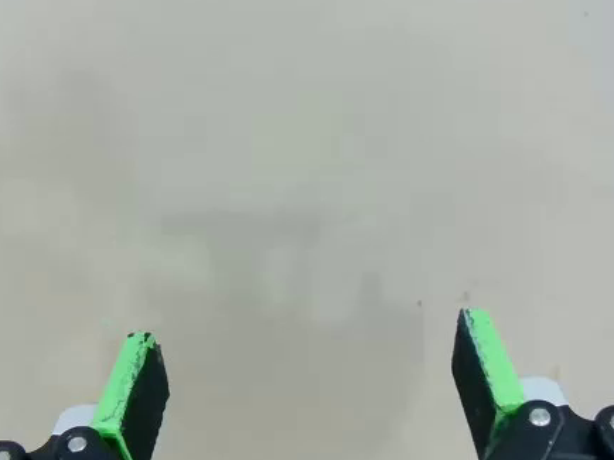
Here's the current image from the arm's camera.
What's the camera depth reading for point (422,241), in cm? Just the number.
26.7
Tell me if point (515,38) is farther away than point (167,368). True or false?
True.
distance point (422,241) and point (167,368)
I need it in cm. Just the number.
14.6
